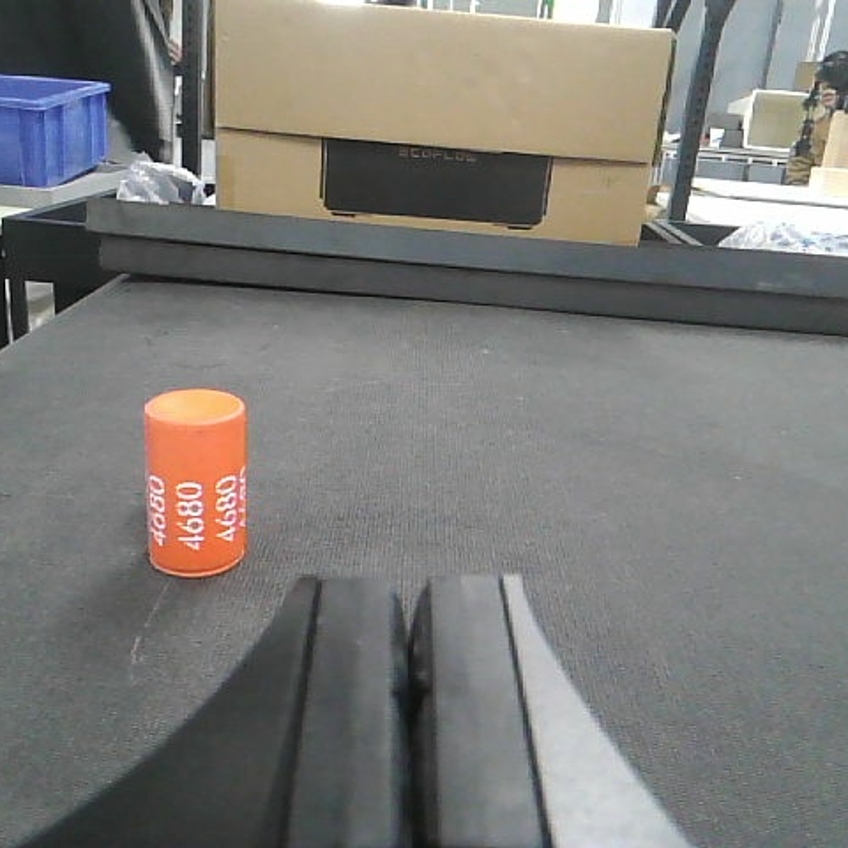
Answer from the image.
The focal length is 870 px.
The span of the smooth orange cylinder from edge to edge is 4.4 cm.
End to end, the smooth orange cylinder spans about 8.8 cm.
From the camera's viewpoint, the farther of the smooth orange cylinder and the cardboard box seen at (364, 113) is the cardboard box.
